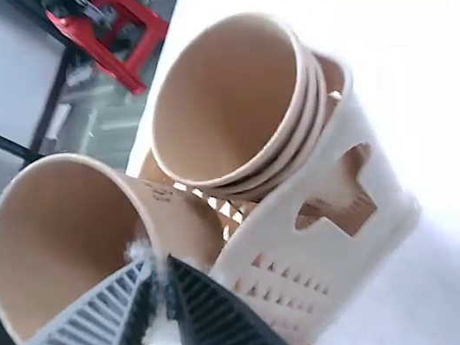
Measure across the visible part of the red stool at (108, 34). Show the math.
Physical size ≈ 30.3 cm
Edge pixels: (91, 56), (136, 1)
Size in the image = sqrt((136 - 91)^2 + (56 - 1)^2) = 71 px
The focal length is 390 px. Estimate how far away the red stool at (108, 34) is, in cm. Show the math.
Distance from the camera = focal length * physical size / size in the image = 390 * 30.3 / 71 = 166.4 cm
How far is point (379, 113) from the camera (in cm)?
30.2
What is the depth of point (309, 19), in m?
0.37
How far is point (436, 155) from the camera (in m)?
0.27
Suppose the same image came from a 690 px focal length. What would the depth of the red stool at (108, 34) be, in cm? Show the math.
Distance from the camera = focal length * physical size / size in the image = 690 * 30.3 / 71 = 294.5 cm
